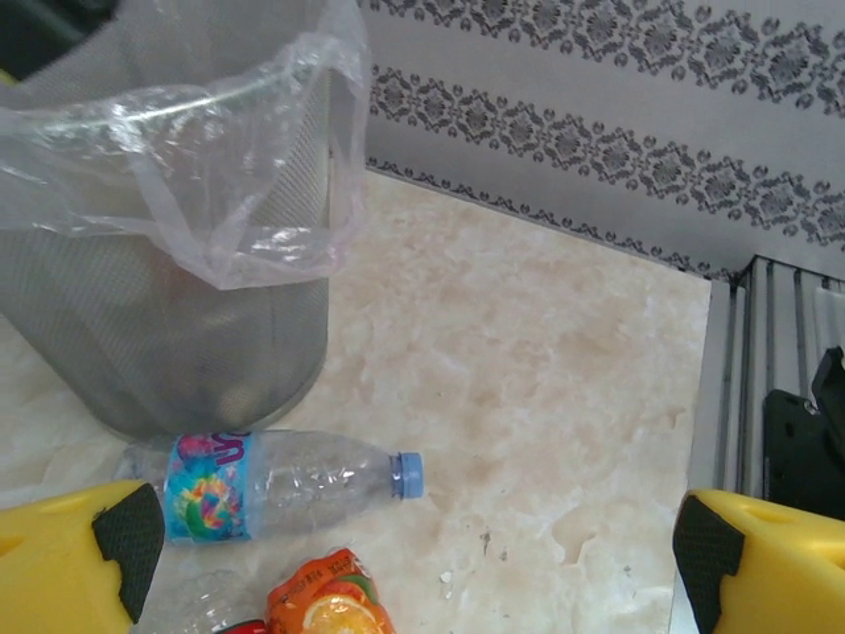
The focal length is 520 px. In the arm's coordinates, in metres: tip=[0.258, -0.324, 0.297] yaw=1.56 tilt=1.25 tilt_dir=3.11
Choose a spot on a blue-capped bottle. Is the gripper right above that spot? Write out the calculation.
Blue-capped bottle: at (271, 486)
Where the gripper would land: below the image
Error right in the image: about -0.077 m
Error up in the image: about 0.115 m
Image right, in the arm's axes = (cos(yaw), sin(yaw)) = (cos(1.56), sin(1.56)) = (0.011, 1.000)
Image up, in the arm's axes = (-sin(yaw), cos(yaw)) = (-1.000, 0.011)
Move = error right * image right + error up * image up = -0.077 * (0.011, 1.000) + 0.115 * (-1.000, 0.011) = (-0.116, -0.076) m
Goal = tip + move = (0.258, -0.324) + (-0.116, -0.076) = (0.142, -0.400) m
Distance to move = sqrt((-0.116)^2 + (-0.076)^2) = 0.139 m
Lined up (within 0.02 m)? 0.139 >= 0.02, so no
